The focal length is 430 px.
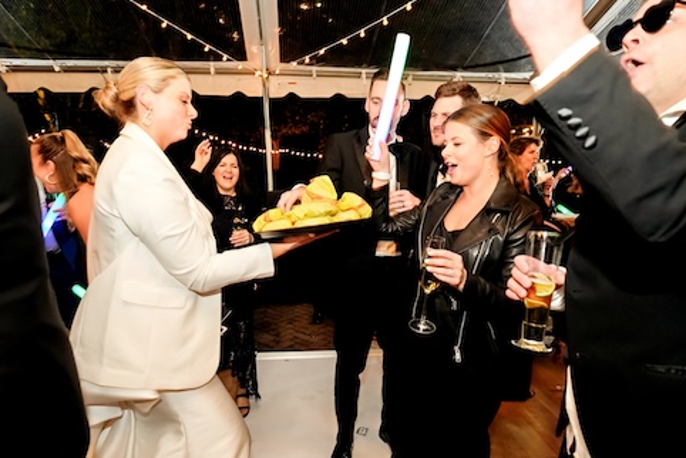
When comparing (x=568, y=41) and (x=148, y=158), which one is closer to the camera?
(x=568, y=41)

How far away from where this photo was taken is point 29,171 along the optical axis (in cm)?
95

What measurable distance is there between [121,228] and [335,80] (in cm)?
363

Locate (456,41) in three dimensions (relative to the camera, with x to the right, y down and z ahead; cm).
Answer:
(105, -174, 416)

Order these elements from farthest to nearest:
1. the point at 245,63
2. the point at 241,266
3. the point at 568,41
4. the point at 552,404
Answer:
1. the point at 245,63
2. the point at 552,404
3. the point at 241,266
4. the point at 568,41

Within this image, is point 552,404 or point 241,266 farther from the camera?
point 552,404

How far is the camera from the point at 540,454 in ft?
8.88

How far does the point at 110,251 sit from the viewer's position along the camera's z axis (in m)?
1.61

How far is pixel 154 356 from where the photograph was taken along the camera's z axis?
5.13 ft

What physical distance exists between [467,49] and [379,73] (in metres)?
1.94

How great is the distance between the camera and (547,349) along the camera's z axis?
4.44ft

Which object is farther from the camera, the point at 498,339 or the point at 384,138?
the point at 384,138

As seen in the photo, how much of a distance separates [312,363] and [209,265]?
2605mm

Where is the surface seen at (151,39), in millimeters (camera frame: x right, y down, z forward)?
(-1759, -1737, 4002)

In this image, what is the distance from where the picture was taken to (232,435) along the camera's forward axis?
5.65 feet

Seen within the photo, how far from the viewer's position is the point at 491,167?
6.65 feet

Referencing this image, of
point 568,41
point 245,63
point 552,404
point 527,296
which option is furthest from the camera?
point 245,63

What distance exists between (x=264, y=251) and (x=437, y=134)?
1523mm

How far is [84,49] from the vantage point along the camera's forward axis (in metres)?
4.13

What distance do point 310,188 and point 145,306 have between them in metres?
0.93

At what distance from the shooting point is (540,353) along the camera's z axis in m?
1.37

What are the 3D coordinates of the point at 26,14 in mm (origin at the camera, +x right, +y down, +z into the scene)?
(-2532, -1707, 3462)

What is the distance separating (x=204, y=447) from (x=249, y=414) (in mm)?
1524
